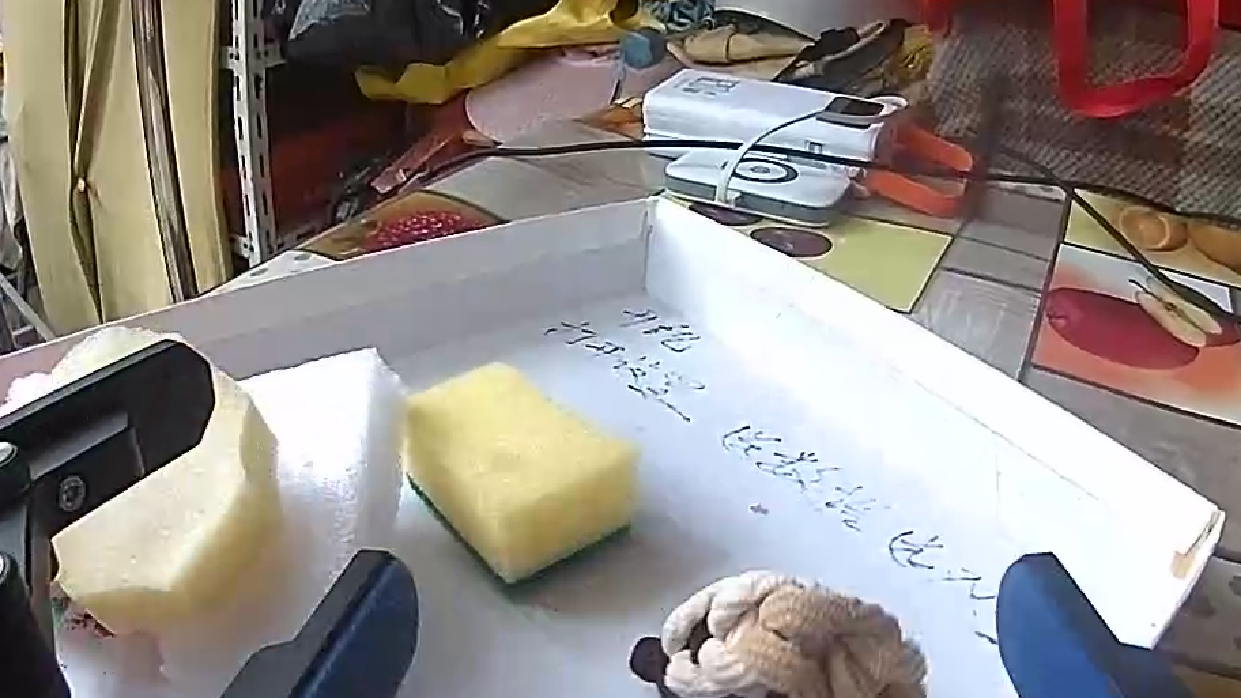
If the arm picks up objects in order from the right of the image to the left, which does it grab first, the yellow sponge or the knotted beige scrunchie?
A) the yellow sponge
B) the knotted beige scrunchie
=> B)
If a robot mixed up left and right and fetched what it thought was the right one of the yellow sponge and the knotted beige scrunchie in this image, which would it bring, the knotted beige scrunchie or the yellow sponge?
A) the knotted beige scrunchie
B) the yellow sponge
=> B)
Turn the image a quarter turn anticlockwise: which of the yellow sponge or the knotted beige scrunchie is then nearer the right-hand edge?
A) the yellow sponge
B) the knotted beige scrunchie
=> B)
